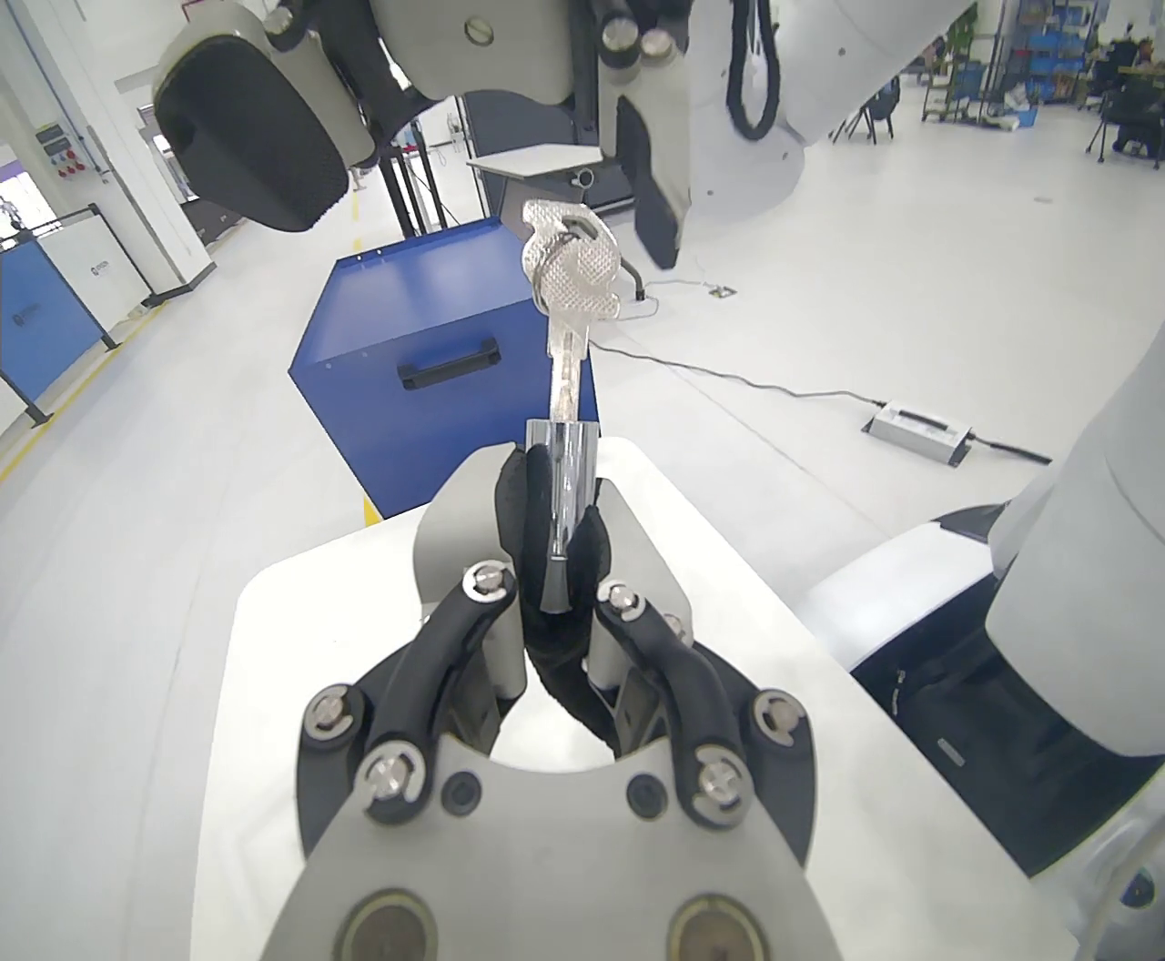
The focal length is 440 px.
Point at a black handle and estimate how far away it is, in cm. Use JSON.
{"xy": [483, 359], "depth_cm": 59.5}
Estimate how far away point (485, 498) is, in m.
0.100
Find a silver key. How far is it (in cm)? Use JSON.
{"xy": [572, 251], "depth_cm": 10.9}
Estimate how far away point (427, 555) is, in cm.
9.2
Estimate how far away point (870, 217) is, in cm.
288.1
